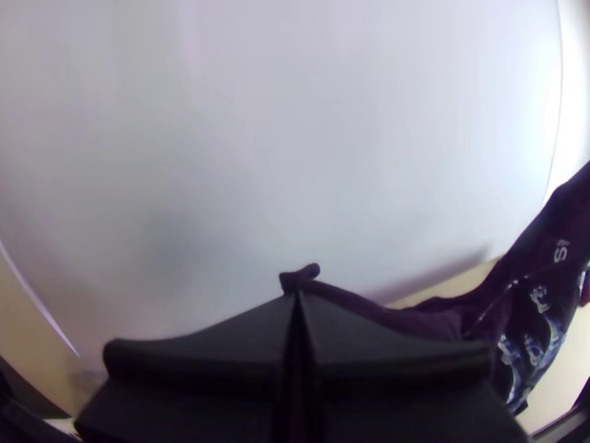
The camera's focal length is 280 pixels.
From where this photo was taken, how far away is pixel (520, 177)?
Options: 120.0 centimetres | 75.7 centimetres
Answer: 75.7 centimetres
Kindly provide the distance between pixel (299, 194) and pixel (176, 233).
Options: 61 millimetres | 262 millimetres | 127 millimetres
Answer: 262 millimetres
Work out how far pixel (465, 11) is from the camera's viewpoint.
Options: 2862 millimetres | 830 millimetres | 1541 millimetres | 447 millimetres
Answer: 447 millimetres
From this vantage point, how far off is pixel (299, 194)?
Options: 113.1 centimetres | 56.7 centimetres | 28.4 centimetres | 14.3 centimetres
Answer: 56.7 centimetres
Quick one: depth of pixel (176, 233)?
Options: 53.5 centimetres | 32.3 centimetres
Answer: 53.5 centimetres
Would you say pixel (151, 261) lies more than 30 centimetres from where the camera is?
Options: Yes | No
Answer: Yes
